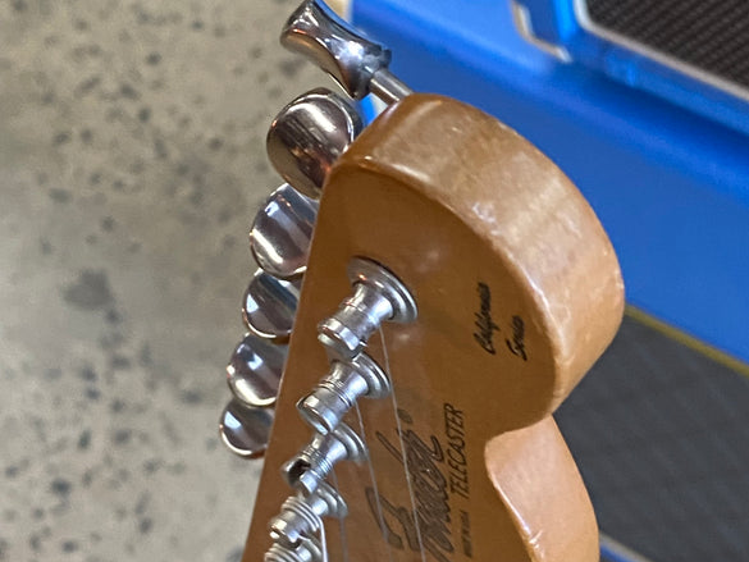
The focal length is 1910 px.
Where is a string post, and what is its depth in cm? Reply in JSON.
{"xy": [366, 309], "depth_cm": 31.8}
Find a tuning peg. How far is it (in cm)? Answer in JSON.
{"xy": [342, 53], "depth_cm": 32.8}
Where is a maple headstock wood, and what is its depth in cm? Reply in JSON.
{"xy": [453, 417], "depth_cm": 33.4}
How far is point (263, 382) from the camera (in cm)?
38.7
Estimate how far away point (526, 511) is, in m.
0.341
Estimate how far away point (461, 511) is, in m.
0.350
